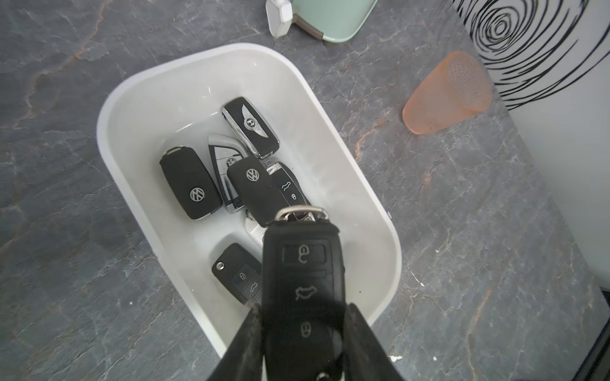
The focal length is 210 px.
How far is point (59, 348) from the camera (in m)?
0.16
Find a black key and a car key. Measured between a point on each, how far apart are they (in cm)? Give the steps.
Black key: at (248, 124), depth ~ 22.0 cm
Car key: at (189, 180), depth ~ 19.5 cm
Gap across the image ~ 7.3 cm
Depth gap = 22.0 - 19.5 = 2.5 cm
Distance = sqrt(gap across the image**2 + depth gap**2) = sqrt(7.3**2 + 2.5**2) = 7.7 cm
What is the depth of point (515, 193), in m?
0.36
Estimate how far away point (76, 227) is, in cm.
17.9
